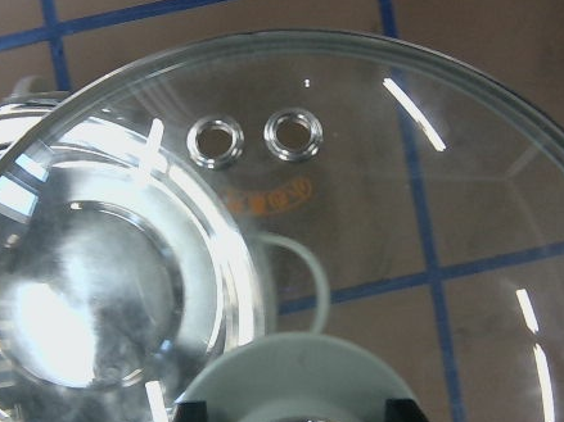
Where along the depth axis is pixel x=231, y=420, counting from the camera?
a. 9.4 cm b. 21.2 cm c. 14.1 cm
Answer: c. 14.1 cm
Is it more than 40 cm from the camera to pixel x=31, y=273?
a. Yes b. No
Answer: b. No
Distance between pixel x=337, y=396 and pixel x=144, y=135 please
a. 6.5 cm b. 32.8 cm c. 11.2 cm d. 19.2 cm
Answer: c. 11.2 cm
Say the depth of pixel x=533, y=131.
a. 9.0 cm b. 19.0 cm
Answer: b. 19.0 cm
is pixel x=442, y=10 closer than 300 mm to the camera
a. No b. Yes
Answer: a. No
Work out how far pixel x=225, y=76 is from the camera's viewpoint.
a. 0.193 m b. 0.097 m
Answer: a. 0.193 m
